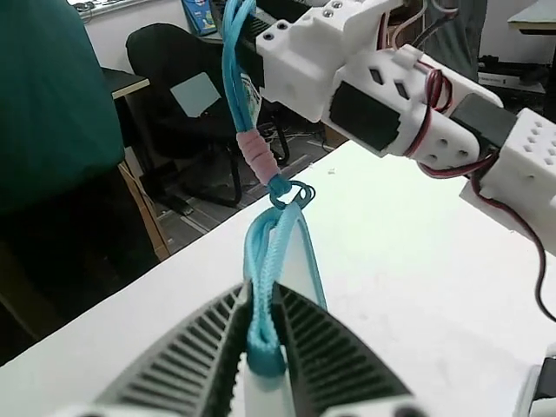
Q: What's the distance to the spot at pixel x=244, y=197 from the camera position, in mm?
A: 2390 millimeters
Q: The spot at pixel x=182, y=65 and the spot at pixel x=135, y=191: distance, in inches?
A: 50.3 inches
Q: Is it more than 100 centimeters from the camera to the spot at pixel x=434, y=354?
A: nope
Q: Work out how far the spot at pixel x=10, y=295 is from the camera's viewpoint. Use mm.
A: 1320 millimeters
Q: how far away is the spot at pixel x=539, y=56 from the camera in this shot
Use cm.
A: 240.6 centimeters
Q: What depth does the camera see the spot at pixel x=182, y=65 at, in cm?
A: 243.7 centimeters
